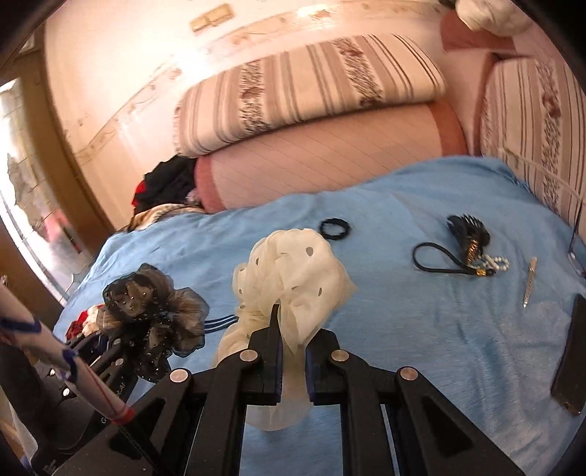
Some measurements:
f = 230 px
How much distance separates the camera from the spot at (437, 142)? In cm, please.
43.2cm from the camera.

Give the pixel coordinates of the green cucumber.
No green cucumber in view, so I can't say.

Please report the distance between the lens and the spot at (405, 365). In cm, please.
18.3cm or so.

Give a pixel on the blue bedcover, and its distance along the optical axis in cm.
(421, 330), 20.2cm

